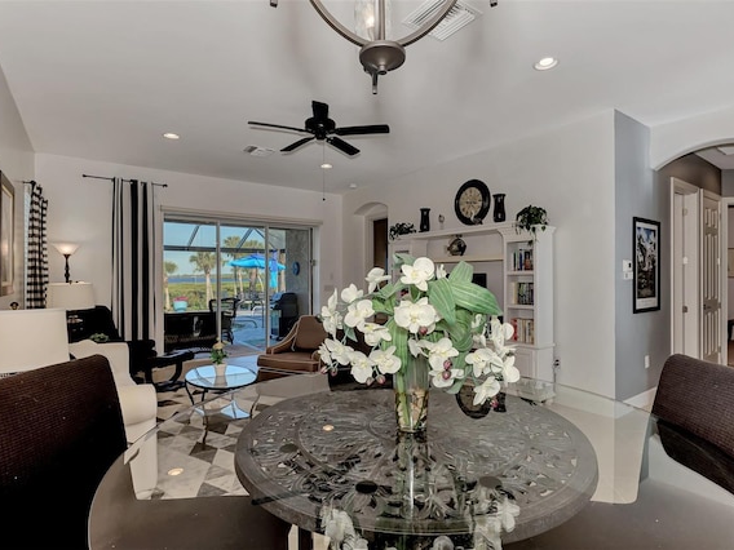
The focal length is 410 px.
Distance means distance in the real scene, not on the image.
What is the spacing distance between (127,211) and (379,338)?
5137mm

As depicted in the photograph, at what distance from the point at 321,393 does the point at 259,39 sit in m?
2.07

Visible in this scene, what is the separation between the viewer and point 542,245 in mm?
3787

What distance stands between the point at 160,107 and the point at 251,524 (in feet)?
11.0

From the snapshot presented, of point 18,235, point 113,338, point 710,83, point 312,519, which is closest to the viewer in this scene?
point 312,519

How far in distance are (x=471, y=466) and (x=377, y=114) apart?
3040 millimetres

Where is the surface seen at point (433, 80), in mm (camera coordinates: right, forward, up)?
(477, 2907, 1388)

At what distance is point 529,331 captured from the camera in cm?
389

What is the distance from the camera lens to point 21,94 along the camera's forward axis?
10.4ft

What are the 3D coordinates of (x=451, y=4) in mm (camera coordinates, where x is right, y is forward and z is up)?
(246, 1179, 784)

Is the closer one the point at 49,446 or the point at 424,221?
the point at 49,446

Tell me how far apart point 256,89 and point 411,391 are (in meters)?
2.69

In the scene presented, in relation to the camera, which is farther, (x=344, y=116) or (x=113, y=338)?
(x=113, y=338)

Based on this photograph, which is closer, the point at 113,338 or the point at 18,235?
the point at 18,235

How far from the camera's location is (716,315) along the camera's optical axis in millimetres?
4867

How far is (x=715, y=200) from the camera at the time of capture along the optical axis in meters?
4.93

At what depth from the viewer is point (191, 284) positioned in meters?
5.99

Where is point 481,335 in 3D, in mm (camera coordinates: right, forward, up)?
(357, 1266, -187)

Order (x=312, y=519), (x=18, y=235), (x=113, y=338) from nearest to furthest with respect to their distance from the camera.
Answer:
(x=312, y=519) < (x=18, y=235) < (x=113, y=338)

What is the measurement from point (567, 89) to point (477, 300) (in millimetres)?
2679

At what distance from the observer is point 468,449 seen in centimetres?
135

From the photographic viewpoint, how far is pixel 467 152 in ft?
15.3

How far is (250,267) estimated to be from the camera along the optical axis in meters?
6.55
